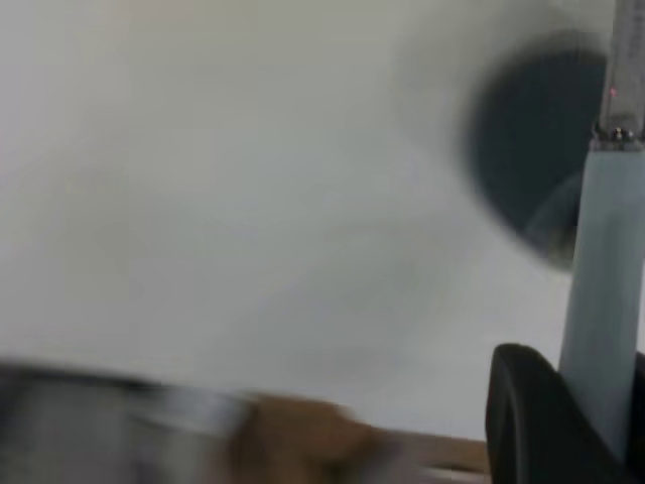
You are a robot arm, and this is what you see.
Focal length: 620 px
[INFO] camera range to the spot at pixel (483, 141): 339 mm
[INFO] point-to-point distance the spot at pixel (483, 141)–the spot at pixel (314, 320): 166 mm
[INFO] the spot at pixel (262, 224) observed depth: 350 mm
